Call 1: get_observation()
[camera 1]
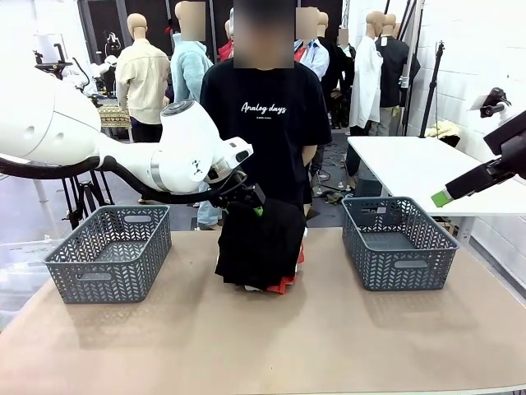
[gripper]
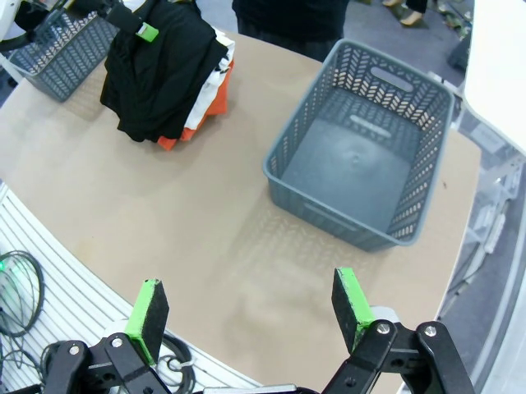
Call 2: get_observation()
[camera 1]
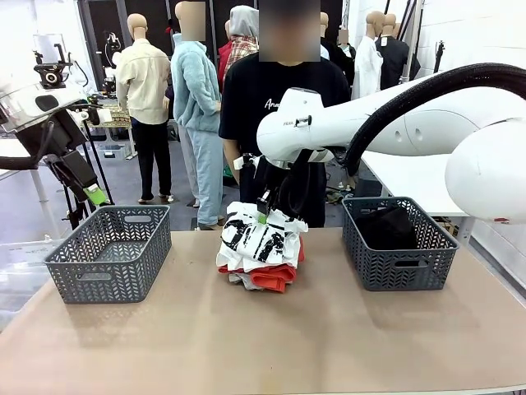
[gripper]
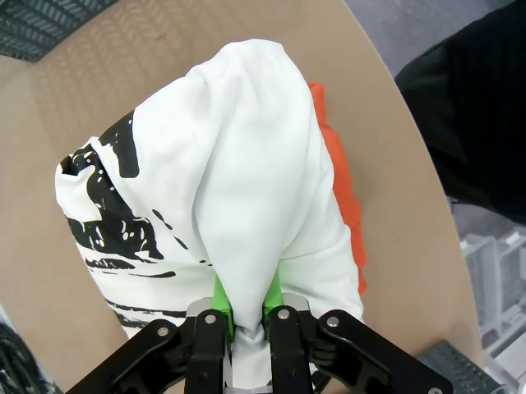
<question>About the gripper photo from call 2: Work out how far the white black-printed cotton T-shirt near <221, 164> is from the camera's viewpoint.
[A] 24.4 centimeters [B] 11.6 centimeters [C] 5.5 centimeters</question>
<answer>B</answer>
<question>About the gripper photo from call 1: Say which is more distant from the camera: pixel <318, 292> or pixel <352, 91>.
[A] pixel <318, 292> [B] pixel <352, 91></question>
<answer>B</answer>
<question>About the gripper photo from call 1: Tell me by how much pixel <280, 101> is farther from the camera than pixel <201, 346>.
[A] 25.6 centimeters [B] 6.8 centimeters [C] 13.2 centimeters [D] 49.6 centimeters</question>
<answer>C</answer>
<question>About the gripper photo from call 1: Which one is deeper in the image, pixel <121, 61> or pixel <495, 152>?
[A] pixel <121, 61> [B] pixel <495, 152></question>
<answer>B</answer>
